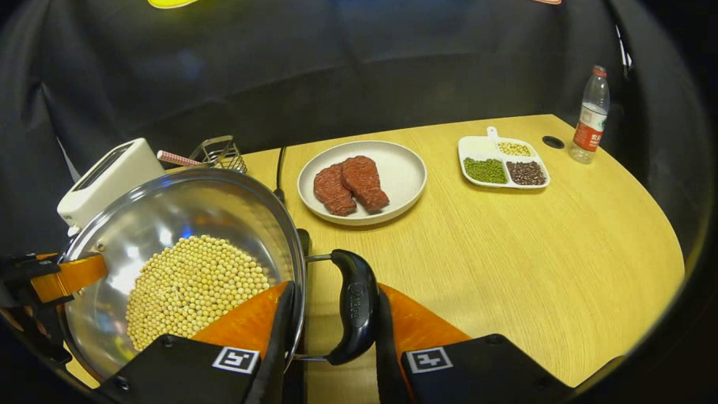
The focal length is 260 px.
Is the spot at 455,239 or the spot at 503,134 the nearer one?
The spot at 455,239 sits closer.
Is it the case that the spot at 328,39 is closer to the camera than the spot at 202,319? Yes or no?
no
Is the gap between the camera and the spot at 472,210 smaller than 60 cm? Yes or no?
yes
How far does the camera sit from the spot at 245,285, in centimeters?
Approximately 18.1 cm.
